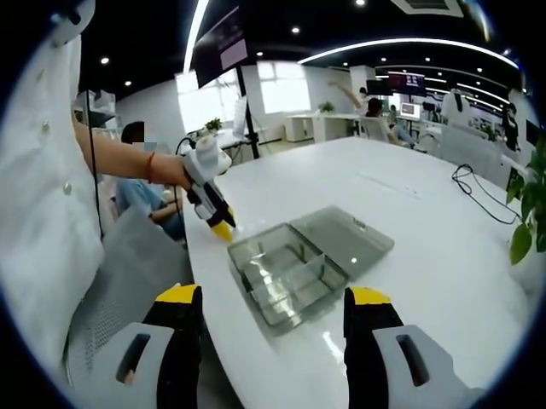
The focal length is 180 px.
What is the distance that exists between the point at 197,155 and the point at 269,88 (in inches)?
212.21

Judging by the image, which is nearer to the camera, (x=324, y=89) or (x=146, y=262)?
(x=146, y=262)

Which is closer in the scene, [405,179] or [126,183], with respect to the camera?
[405,179]

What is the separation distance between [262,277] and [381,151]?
904 millimetres

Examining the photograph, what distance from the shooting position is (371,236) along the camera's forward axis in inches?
11.09

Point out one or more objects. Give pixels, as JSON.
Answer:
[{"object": "box", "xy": [286, 273]}]

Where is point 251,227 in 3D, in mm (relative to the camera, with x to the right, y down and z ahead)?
(-51, 43, 408)

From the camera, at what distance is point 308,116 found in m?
4.060

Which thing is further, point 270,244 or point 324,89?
point 324,89

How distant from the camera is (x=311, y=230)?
1.061ft

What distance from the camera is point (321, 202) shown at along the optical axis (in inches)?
17.93

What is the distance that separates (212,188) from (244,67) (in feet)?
17.794

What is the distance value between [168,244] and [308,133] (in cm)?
507.1

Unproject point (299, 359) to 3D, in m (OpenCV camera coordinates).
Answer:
(0.030, 0.179, 0.157)

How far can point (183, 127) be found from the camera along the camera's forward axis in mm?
4034

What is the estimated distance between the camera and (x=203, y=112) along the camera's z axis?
4076 millimetres

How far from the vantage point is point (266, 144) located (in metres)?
4.786

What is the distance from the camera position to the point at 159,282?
0.778 feet
